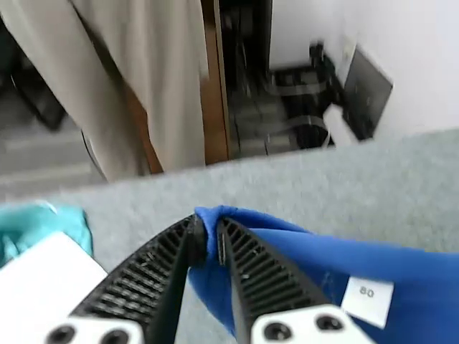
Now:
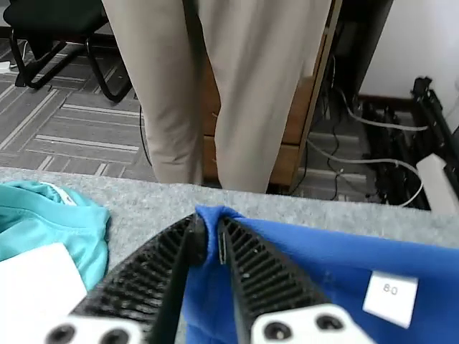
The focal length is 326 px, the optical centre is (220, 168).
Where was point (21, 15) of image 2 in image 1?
out of view
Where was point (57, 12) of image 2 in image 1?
out of view
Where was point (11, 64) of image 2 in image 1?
out of view
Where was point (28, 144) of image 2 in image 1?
out of view
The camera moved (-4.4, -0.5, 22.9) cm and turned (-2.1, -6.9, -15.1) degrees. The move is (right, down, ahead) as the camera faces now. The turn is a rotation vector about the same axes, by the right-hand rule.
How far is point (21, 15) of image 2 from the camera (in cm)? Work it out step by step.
Same point in image 1: out of view, so can't triangulate
Depth by eye ~ 116.2 cm
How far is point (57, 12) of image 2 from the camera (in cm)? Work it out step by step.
Same point in image 1: out of view, so can't triangulate
Depth by eye ~ 115.9 cm
